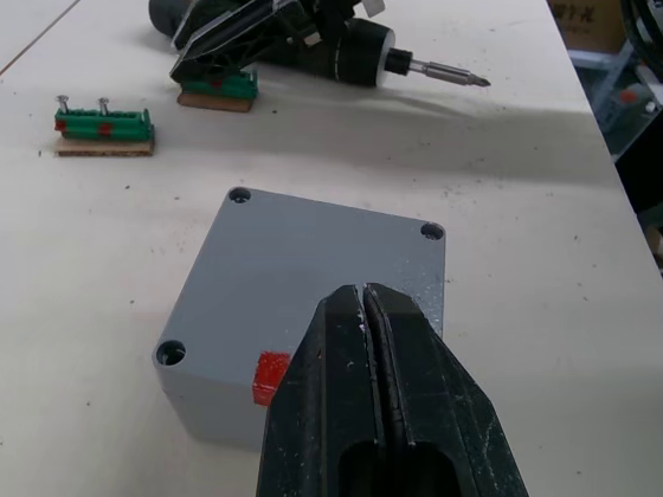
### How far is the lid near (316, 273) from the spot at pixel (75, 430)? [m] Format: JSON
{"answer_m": 0.104}

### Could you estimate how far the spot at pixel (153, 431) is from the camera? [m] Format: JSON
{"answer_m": 0.160}

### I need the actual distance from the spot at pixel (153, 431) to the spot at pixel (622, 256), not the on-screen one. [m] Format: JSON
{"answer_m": 0.233}

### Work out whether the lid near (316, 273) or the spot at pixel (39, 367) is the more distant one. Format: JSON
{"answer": "spot at pixel (39, 367)"}

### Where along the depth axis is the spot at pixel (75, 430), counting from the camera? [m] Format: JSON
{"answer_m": 0.158}

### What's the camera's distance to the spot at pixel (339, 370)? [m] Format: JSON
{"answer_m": 0.067}

